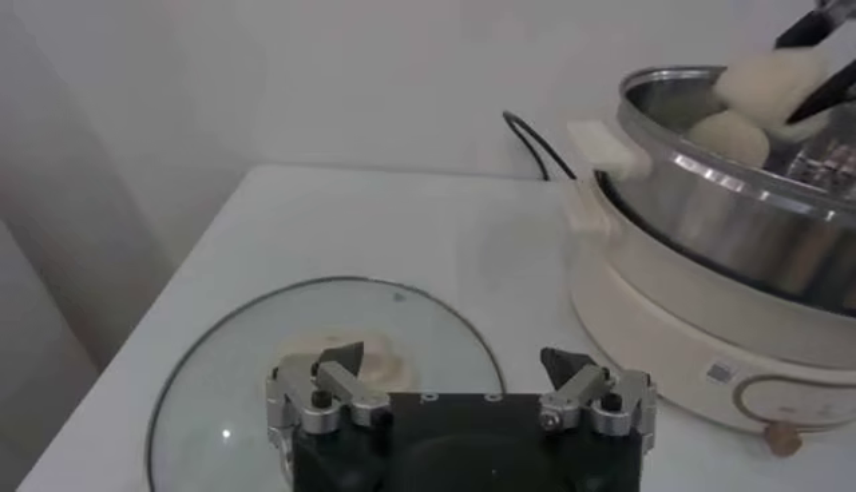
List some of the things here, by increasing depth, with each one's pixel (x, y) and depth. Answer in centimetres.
1. metal steamer pot: [785, 229]; 26.7 cm
2. glass lid: [207, 431]; 33.4 cm
3. white electric cooker: [649, 306]; 36.2 cm
4. white electric cooker: [470, 278]; 50.3 cm
5. black power cord: [518, 126]; 63.8 cm

